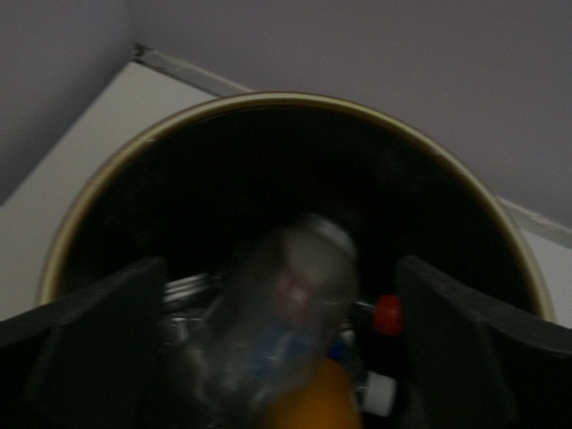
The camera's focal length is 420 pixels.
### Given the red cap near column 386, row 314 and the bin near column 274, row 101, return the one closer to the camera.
The bin.

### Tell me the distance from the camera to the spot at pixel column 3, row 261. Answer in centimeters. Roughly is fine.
41 cm.

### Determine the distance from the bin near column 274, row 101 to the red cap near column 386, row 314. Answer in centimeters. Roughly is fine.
17 cm.

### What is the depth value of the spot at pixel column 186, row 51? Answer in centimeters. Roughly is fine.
57 cm.

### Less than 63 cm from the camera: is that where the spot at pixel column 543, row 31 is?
Yes.

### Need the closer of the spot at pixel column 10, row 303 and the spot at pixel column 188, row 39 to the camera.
The spot at pixel column 10, row 303.

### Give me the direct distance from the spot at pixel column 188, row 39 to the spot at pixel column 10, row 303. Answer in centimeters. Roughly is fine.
37 cm.

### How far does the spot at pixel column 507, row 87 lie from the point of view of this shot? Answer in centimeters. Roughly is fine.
44 cm.

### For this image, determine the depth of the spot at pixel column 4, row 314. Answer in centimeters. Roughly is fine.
39 cm.

